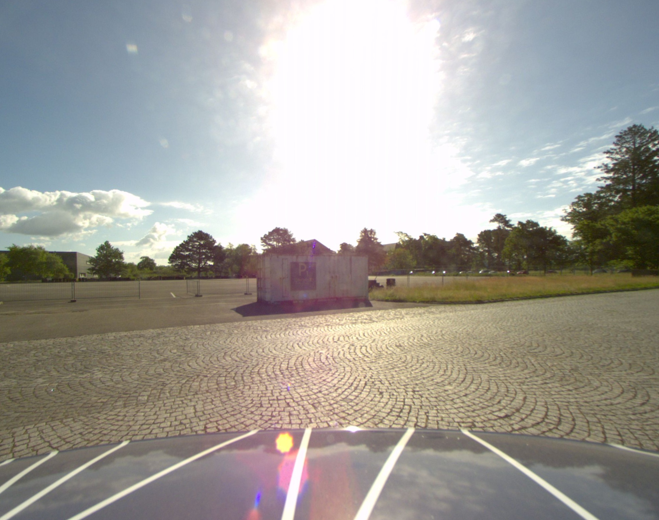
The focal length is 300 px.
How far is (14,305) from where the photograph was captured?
15.9 m

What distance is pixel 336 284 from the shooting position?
17.0 m

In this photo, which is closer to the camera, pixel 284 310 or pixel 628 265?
pixel 284 310

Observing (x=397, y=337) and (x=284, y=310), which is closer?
(x=397, y=337)

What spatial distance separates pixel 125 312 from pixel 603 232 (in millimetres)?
68555

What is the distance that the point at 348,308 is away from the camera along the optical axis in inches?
570

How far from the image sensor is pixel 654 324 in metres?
10.1

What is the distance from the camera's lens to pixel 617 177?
6239cm

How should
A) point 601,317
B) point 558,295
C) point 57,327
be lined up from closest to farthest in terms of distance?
point 57,327 < point 601,317 < point 558,295

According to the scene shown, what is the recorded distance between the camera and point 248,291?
25794 millimetres

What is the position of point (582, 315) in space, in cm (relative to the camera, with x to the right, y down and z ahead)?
(936, 210, 1196)

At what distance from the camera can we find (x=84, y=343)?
747 cm

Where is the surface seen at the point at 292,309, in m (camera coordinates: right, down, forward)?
(-1.83, 2.35, 14.18)

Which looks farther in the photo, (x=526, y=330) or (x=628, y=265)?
(x=628, y=265)

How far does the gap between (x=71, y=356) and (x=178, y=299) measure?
1363 cm

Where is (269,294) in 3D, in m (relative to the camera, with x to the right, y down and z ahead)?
(-3.20, 1.80, 15.43)

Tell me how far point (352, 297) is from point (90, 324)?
1218 centimetres

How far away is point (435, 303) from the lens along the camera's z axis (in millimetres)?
16146

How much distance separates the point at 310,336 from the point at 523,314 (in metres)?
8.68

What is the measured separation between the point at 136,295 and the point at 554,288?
3062cm

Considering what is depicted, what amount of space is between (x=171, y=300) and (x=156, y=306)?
3.01m

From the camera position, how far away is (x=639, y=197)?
64.8 m

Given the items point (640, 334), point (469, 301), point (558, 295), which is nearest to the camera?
point (640, 334)
